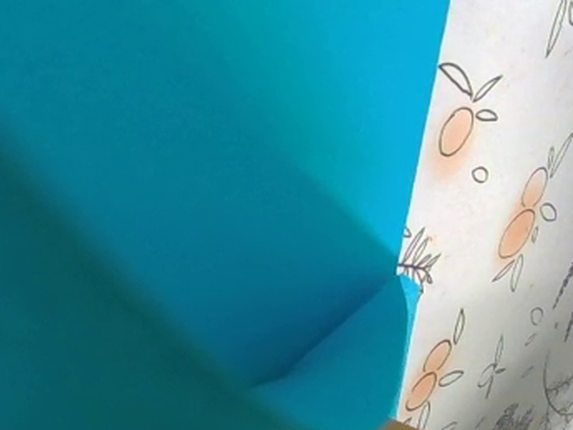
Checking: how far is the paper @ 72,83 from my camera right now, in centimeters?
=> Roughly 5.2 centimeters.
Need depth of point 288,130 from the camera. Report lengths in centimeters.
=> It's 7.1 centimeters away.
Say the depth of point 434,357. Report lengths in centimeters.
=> Approximately 13.1 centimeters.
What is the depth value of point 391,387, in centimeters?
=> Depth: 8.4 centimeters.
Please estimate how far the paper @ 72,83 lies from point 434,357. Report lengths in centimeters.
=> Straight line: 9.9 centimeters.
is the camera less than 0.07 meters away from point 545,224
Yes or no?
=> no
